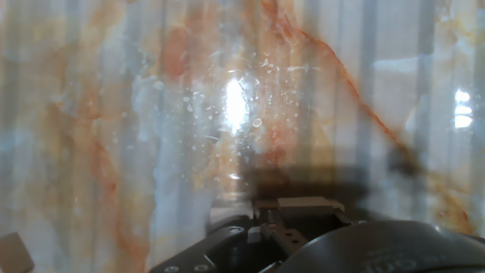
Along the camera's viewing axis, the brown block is 9.8 in out.
